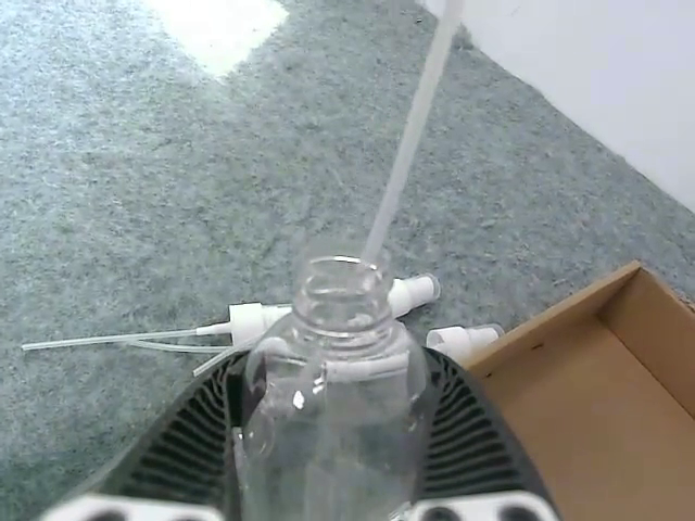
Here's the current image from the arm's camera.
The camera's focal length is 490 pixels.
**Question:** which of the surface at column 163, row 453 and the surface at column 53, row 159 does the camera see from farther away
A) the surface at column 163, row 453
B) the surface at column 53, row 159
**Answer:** B

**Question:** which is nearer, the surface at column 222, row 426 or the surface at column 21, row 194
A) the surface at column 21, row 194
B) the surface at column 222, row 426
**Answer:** B

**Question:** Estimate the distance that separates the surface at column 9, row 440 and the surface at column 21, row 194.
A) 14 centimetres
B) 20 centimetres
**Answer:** A

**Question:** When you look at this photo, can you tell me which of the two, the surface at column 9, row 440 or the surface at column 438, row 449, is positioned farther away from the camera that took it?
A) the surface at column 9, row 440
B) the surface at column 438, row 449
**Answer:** A

